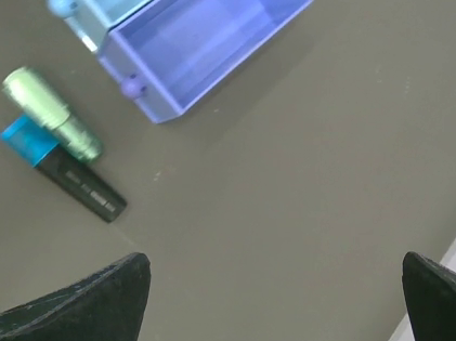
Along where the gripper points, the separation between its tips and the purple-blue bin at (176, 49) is 28 centimeters.
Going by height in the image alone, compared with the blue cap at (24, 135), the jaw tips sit lower.
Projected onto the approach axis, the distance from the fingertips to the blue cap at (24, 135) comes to 17 centimeters.
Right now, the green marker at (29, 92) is 28 centimeters from the gripper tips.
